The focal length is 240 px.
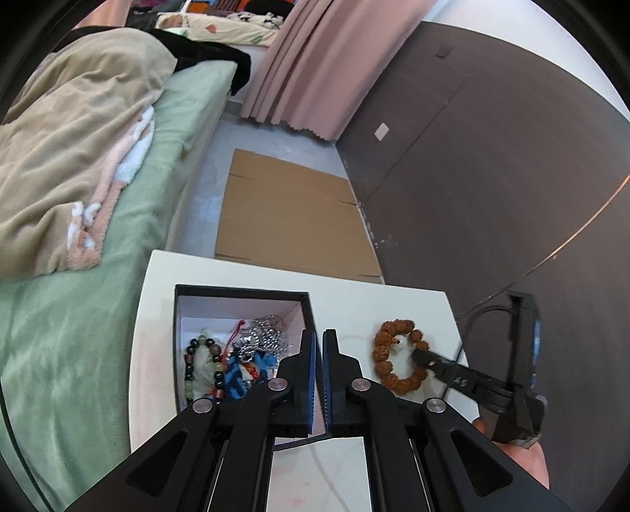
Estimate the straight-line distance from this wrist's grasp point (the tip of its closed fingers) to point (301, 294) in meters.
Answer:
0.06

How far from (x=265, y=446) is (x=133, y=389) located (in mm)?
162

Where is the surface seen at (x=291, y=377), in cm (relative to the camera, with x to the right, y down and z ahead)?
(-1.0, 3.9, 8.6)

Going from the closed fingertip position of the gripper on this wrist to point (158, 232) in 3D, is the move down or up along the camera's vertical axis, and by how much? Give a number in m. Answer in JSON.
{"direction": "up", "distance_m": 0.090}

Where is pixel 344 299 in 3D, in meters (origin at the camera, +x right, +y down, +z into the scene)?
(0.033, 0.030, 0.286)

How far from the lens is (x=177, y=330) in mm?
143

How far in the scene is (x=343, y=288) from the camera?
0.29 meters

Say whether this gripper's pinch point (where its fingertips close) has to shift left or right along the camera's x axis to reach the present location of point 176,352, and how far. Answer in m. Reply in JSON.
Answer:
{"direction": "left", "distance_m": 0.089}

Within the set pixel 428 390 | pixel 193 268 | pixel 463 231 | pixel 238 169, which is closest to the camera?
pixel 193 268

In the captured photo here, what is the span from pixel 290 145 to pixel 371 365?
1411mm

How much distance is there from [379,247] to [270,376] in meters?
0.97

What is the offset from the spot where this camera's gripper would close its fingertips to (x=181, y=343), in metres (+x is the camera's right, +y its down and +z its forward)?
(-0.114, 0.024, 0.046)

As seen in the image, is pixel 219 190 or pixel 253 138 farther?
pixel 253 138

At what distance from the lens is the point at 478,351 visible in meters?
0.59

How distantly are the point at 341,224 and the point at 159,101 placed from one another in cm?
89.4

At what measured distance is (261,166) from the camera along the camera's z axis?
1.08m

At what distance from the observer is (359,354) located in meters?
0.25

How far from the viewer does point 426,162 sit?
0.85 metres

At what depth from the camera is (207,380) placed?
156mm

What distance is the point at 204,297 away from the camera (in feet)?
0.54

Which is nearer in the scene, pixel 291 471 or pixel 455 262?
pixel 291 471

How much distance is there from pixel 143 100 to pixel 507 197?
0.94m

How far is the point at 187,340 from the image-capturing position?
18.0 centimetres

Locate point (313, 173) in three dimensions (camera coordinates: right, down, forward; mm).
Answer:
(-18, -550, 1246)

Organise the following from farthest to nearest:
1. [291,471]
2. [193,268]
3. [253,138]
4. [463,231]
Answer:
[253,138] > [463,231] > [193,268] > [291,471]

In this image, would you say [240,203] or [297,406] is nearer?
[297,406]

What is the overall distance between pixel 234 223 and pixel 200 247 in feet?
0.55
